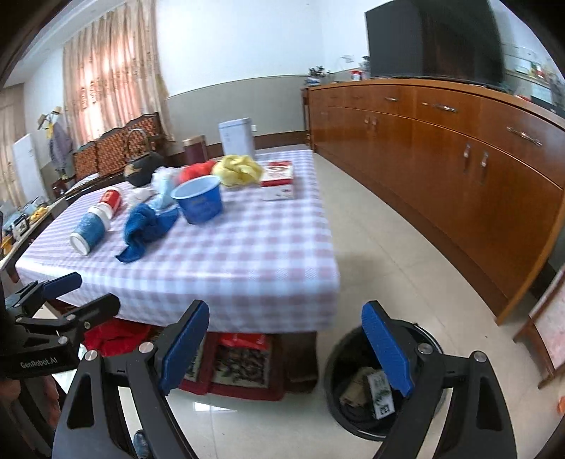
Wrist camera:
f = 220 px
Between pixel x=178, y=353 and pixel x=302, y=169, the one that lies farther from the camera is pixel x=302, y=169.
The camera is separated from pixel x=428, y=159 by 0.77 m.
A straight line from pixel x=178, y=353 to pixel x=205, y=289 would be 0.15 m long.
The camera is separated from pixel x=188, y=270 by 0.23 m.
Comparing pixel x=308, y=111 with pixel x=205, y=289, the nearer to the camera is pixel x=205, y=289.
